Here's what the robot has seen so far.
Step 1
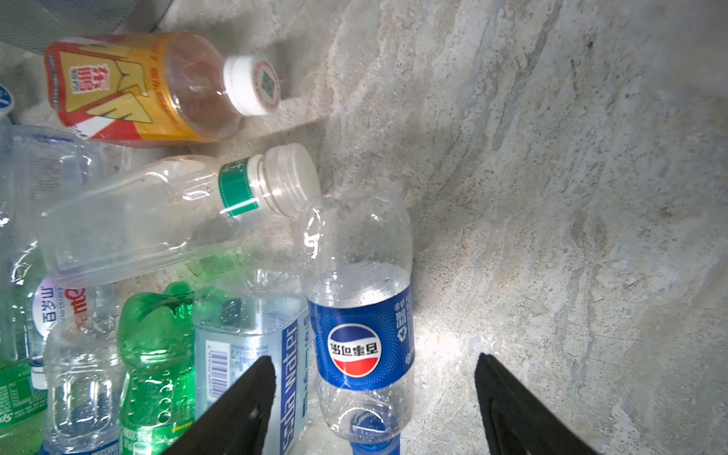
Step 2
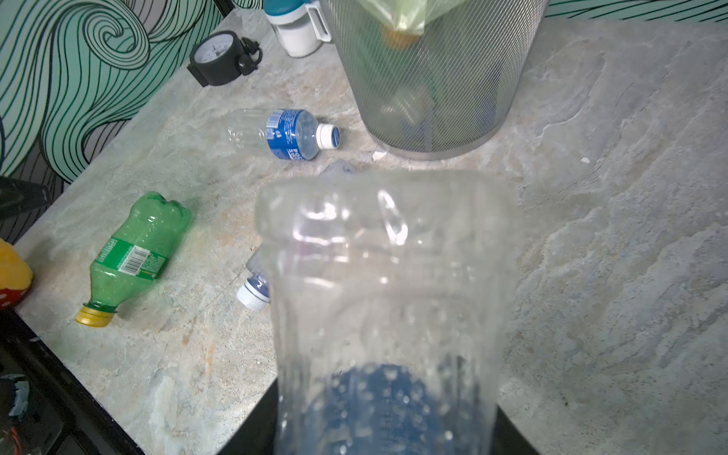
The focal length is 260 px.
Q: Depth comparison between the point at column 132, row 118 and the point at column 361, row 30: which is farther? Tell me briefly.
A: Farther: the point at column 132, row 118
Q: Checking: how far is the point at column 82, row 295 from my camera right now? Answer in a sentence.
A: It's 36.7 centimetres away.
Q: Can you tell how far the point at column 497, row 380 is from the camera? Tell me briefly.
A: 22.5 centimetres or so.
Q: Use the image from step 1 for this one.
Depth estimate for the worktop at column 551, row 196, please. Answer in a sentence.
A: It's about 14.9 centimetres away.
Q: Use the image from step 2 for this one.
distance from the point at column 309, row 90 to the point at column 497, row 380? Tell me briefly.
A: Roughly 47.4 centimetres in a straight line.
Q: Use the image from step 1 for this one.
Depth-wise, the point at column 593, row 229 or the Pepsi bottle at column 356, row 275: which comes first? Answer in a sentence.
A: The Pepsi bottle at column 356, row 275 is nearer.
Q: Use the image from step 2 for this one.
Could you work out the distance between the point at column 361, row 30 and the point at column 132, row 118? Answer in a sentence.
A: My estimate is 59.1 centimetres.
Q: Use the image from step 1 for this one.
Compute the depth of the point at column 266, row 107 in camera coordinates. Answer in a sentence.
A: Its depth is about 15.1 centimetres.
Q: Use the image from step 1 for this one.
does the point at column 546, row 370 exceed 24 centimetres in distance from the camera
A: no
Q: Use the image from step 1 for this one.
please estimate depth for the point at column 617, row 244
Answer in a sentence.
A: The camera is 14.4 centimetres from the point at column 617, row 244.
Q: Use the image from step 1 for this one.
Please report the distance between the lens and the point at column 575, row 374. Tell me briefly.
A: Estimated at 15.3 centimetres.
